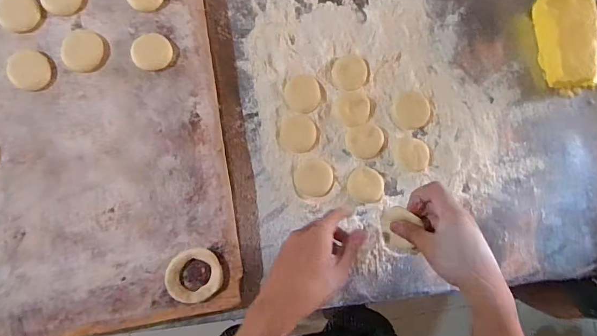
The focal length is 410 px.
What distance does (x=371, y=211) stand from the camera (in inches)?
22.25

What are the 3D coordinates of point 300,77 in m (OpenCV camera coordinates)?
(0.003, -0.126, 0.580)

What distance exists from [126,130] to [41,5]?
196 millimetres

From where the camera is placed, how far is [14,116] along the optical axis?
537 mm

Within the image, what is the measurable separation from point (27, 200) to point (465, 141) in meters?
0.576

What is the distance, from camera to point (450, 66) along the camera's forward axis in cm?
59.9

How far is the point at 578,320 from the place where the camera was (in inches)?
58.60

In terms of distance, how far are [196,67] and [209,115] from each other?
66 millimetres

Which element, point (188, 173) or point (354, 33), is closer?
point (188, 173)

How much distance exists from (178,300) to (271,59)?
342mm

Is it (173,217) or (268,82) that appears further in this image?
(268,82)

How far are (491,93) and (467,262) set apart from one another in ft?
0.932

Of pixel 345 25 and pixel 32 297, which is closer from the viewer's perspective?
pixel 32 297

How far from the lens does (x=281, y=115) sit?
57.4cm

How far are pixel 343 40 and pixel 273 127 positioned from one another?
16.1 centimetres

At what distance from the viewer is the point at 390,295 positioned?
1.787 ft

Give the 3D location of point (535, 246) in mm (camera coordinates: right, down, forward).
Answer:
(331, 109, 564)

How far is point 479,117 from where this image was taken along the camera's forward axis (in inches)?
23.04

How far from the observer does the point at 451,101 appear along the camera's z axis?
589mm

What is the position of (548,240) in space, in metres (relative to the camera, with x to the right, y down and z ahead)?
(0.350, 0.101, 0.566)

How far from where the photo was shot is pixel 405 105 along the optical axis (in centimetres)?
58.5
